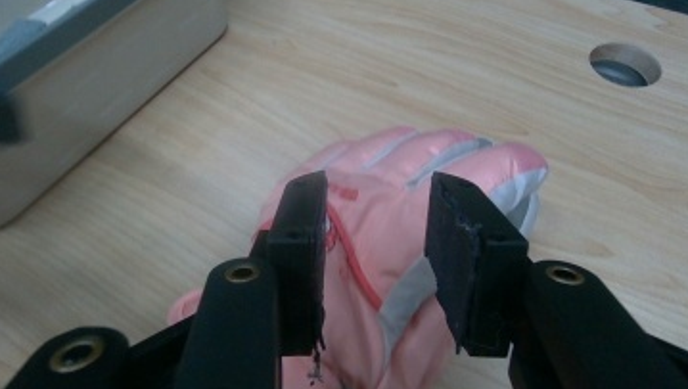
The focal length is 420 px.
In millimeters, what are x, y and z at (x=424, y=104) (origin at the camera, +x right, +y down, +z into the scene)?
(58, -65, 301)

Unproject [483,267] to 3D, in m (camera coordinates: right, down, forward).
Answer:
(0.025, 0.013, 0.075)

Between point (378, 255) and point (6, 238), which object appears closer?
point (378, 255)

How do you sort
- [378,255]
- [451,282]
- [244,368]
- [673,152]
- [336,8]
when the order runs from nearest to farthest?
[244,368]
[451,282]
[378,255]
[673,152]
[336,8]

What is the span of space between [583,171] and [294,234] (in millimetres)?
251

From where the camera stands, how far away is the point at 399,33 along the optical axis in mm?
344

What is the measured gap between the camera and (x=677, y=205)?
25.1cm

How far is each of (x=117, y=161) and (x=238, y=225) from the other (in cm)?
10.3

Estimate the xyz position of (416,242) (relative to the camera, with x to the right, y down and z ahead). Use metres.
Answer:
(0.026, 0.017, 0.151)

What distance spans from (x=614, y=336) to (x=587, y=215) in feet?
0.72

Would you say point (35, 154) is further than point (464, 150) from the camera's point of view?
Yes

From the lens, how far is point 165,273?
0.24 metres

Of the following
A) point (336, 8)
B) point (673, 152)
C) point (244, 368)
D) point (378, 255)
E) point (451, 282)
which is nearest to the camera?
point (244, 368)

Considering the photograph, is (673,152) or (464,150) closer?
(464,150)

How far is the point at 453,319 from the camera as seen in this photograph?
0.279 ft

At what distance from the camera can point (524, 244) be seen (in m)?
0.07

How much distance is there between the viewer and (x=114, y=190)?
268 millimetres

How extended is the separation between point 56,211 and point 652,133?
0.39 meters

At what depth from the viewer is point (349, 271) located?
144 millimetres

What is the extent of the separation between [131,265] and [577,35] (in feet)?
1.21

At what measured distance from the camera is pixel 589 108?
29.4 centimetres

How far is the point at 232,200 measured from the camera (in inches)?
10.30
